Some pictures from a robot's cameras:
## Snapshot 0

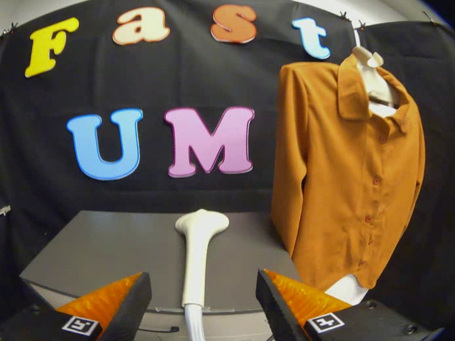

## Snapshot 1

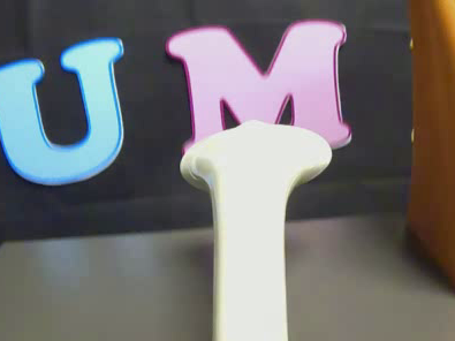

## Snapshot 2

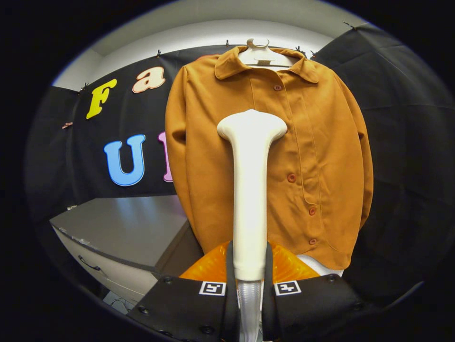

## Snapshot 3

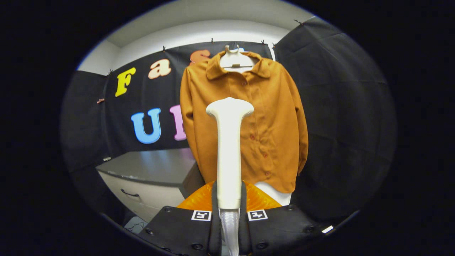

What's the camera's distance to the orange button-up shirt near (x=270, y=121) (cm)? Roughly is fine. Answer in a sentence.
I'd say 37cm.
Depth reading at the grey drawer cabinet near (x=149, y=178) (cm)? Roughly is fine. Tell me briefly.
Close to 25cm.
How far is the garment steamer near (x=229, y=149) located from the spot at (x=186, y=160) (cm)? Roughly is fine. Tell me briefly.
Somewhere around 31cm.
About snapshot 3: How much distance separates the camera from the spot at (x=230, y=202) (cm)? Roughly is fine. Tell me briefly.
Close to 10cm.
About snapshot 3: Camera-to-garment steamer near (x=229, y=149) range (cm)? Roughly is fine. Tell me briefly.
Estimated at 13cm.
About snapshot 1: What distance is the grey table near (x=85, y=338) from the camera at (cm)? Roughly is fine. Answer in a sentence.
It's roughly 26cm from the lens.
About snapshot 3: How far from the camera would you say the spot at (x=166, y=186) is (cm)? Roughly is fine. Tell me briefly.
Roughly 23cm from the viewpoint.
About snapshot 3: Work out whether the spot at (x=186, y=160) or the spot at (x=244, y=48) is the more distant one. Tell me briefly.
Farther: the spot at (x=244, y=48)
